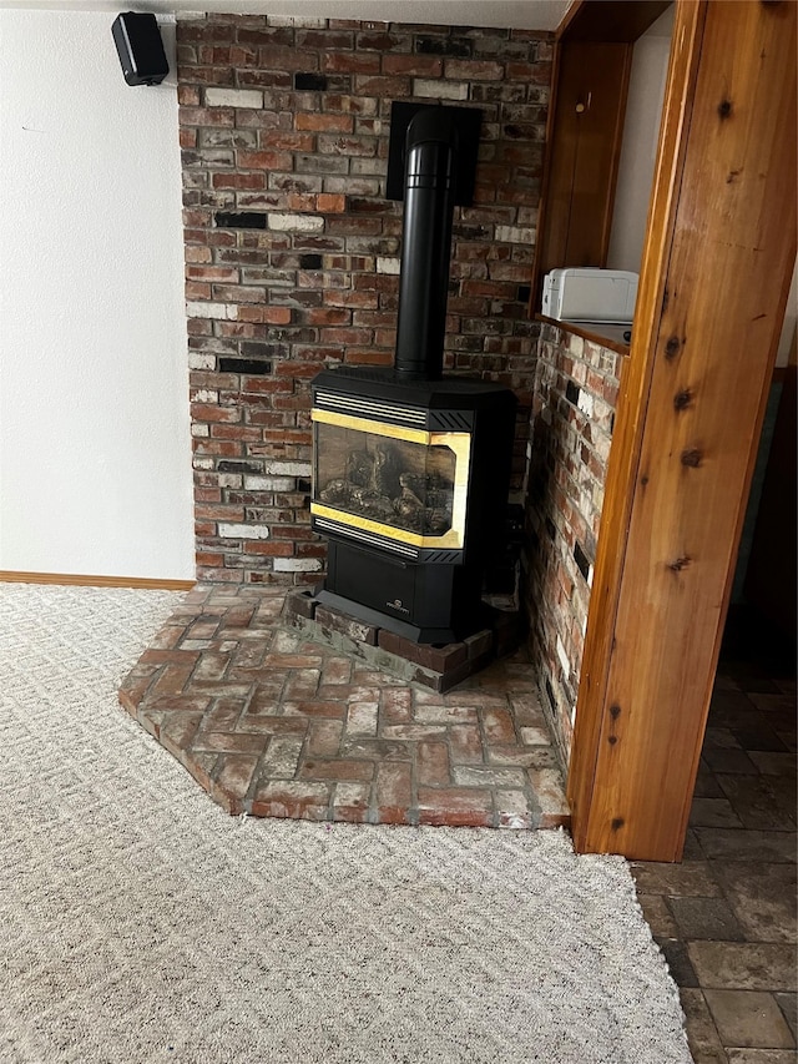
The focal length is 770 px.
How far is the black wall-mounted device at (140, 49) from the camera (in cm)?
249.2
